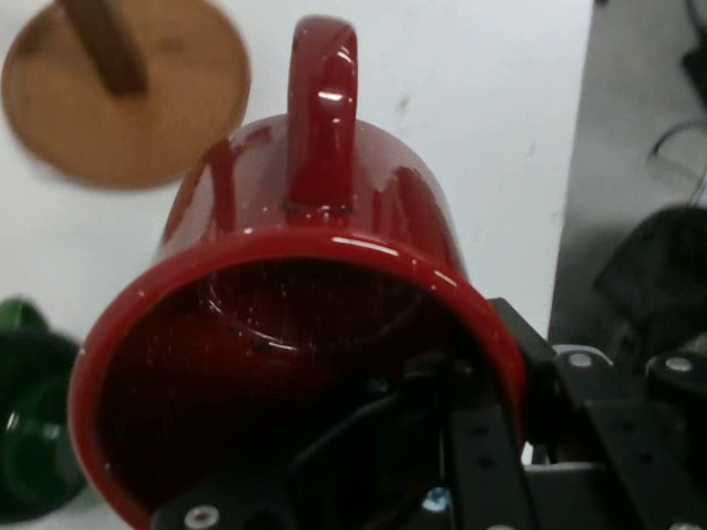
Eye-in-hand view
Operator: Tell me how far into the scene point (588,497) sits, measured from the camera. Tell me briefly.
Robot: The depth is 0.111 metres.
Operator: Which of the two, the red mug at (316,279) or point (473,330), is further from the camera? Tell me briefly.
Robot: The red mug at (316,279).
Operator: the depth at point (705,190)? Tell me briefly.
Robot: 1.025 metres from the camera.
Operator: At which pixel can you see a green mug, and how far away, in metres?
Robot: (4,423), 0.407 metres
